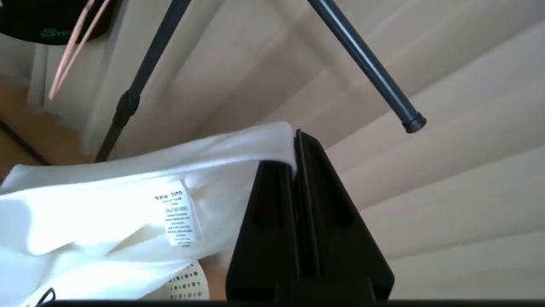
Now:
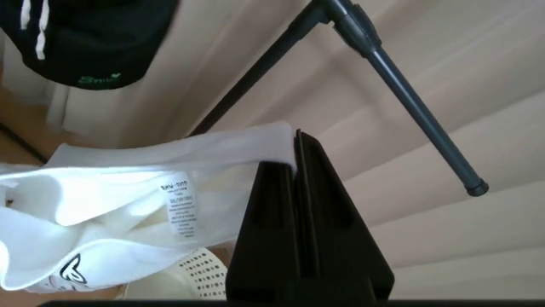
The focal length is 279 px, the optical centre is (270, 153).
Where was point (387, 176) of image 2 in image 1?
[356, 152]
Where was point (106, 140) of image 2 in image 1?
[88, 120]
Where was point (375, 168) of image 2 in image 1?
[343, 143]
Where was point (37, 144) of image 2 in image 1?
[18, 120]
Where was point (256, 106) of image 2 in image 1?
[225, 77]
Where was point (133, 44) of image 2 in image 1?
out of view
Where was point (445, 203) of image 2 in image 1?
[418, 183]
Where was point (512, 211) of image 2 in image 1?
[488, 191]
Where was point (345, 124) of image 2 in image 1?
[310, 92]
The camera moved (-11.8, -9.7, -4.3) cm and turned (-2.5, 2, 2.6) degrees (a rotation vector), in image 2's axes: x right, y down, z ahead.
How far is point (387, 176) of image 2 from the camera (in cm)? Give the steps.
In image 1: (356, 152)
Lens distortion: small
Without the rotation = (356, 152) rotated by (2.5, -2, -2.6) degrees = (345, 136)
Shift in x = 345 − 387 = -42 px
Pixels from centre = 345 − 270 = 75 px
Depth = (focal length × move right − pixels from centre × move ahead) / shift = (279 × (-11.8) − 75 × (-4.3)) / (-42) = (-3292.2 − (-322.5)) / (-42) = -2969.7 / (-42) = 70.7 cm
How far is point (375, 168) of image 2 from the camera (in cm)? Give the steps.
In image 1: (343, 143)
Lens distortion: small
Without the rotation = (343, 143) rotated by (2.5, -2, -2.6) degrees = (332, 128)
Shift in x = 332 − 375 = -43 px
Pixels from centre = 332 − 270 = 62 px
Depth = (focal length × move right − pixels from centre × move ahead) / shift = (279 × (-11.8) − 62 × (-4.3)) / (-43) = (-3292.2 − (-266.6)) / (-43) = -3025.6 / (-43) = 70.4 cm
